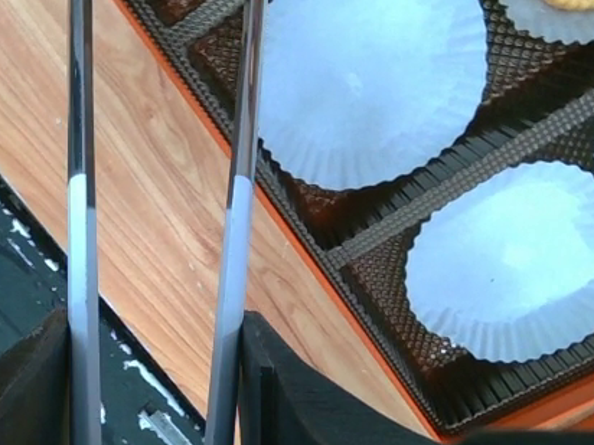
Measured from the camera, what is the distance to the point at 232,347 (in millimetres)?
127

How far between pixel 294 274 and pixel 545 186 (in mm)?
114

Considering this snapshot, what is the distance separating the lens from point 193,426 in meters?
0.331

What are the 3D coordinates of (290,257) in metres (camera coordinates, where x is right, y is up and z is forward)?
(-0.004, -0.017, 0.300)

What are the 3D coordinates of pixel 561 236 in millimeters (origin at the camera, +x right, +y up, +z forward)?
(114, -7, 299)

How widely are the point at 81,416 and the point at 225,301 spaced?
3.7 centimetres

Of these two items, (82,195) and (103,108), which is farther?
(103,108)

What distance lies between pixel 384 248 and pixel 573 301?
8.9cm

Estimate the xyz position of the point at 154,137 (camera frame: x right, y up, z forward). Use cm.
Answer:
(-6.4, 3.8, 27.3)

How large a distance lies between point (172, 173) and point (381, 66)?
10.0 cm

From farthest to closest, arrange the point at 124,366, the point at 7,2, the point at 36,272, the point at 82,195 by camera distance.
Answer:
the point at 124,366 > the point at 36,272 > the point at 7,2 > the point at 82,195

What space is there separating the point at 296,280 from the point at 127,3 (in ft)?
0.501

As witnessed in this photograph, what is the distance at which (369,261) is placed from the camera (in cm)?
29.1

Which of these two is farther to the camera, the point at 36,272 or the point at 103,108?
the point at 36,272

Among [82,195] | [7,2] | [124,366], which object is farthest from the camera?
[124,366]

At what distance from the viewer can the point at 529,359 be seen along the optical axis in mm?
295

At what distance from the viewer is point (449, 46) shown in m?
0.256

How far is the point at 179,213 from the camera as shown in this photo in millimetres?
286

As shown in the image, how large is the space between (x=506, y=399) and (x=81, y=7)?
0.788ft

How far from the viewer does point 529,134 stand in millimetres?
245

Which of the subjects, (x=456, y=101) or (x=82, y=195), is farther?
(x=456, y=101)

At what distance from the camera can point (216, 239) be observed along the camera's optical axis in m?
0.293

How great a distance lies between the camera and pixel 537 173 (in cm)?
28.0
